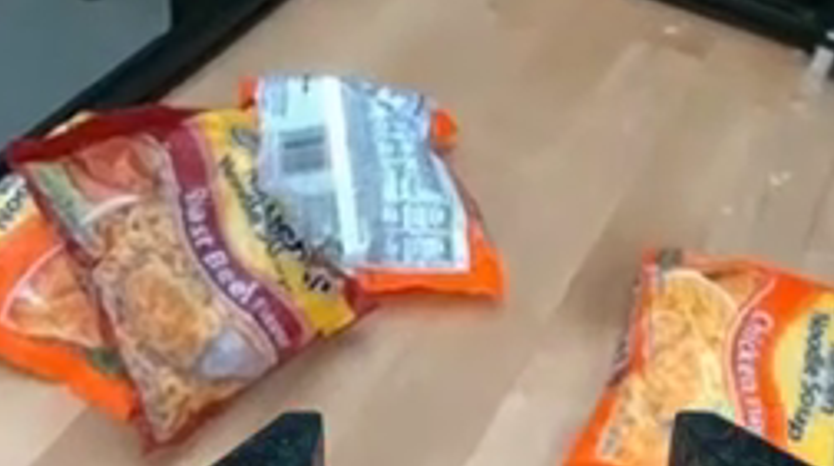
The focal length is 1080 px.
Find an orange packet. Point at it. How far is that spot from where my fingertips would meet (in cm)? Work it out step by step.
Where the fingertips would meet: pixel (493, 452), depth: about 11.0 cm
Orange packet: pixel (220, 292), depth: about 41.8 cm
Forward = object depth - fingertip depth = 41.8 - 11.0 = 30.8 cm
Right of the fingertips: about -7.8 cm
Down from the fingertips: about -0.8 cm
Total distance = sqrt(forward^2 + right^2 + down^2) = sqrt(30.8^2 + (-7.8)^2 + (-0.8)^2) = 31.8 cm
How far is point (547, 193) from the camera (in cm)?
55.6
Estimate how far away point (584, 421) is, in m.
0.451
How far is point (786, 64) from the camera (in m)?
0.675
